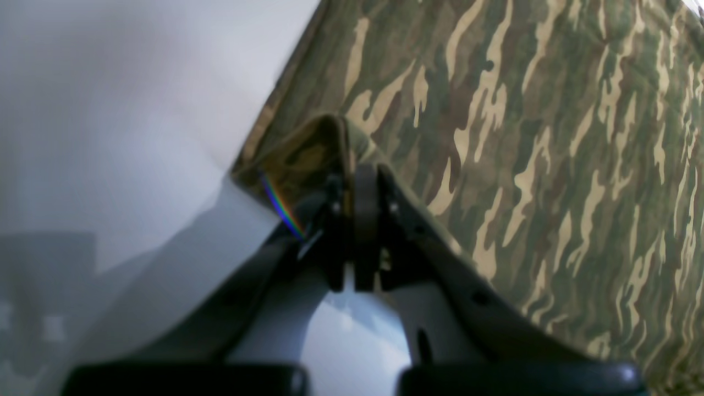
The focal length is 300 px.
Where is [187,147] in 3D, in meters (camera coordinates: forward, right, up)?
(0.167, -0.096, 0.030)

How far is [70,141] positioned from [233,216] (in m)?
0.088

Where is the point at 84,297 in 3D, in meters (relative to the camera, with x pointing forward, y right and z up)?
(0.151, -0.140, -0.049)

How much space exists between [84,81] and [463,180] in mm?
236

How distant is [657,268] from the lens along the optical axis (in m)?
0.292

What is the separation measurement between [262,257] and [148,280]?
12.5cm

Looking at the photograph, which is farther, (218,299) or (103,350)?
(103,350)

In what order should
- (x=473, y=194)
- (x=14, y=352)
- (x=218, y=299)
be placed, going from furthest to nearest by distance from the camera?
1. (x=473, y=194)
2. (x=14, y=352)
3. (x=218, y=299)

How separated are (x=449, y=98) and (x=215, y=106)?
158mm

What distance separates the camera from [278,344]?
0.071 metres

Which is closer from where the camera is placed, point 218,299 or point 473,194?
point 218,299

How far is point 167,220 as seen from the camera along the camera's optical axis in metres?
0.163

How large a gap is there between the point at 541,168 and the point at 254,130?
0.728ft

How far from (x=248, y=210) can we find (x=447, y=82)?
6.48 inches

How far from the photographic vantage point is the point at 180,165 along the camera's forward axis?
0.543ft

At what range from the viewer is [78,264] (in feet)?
0.493

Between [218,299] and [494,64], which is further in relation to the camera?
[494,64]

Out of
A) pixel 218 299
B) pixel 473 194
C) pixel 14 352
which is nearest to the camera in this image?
pixel 218 299

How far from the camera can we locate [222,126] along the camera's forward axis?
17.3 cm

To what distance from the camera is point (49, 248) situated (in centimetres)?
14.7

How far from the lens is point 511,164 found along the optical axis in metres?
0.235

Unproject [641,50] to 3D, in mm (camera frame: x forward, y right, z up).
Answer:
(289, 280, 149)

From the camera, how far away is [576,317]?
254mm
